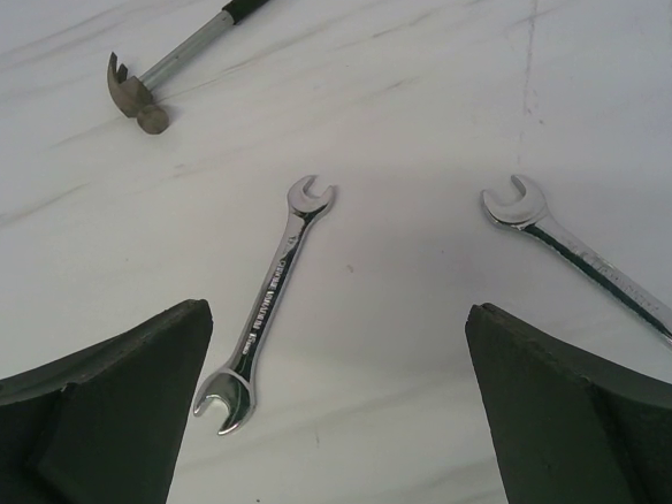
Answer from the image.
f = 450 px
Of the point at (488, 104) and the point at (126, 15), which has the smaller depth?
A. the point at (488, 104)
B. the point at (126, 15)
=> A. the point at (488, 104)
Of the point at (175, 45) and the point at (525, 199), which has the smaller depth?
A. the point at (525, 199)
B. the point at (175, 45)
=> A. the point at (525, 199)
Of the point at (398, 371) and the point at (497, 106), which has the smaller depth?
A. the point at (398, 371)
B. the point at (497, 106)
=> A. the point at (398, 371)
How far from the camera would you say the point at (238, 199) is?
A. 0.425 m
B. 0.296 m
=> B. 0.296 m
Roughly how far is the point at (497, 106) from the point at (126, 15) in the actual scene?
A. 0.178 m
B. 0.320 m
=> B. 0.320 m
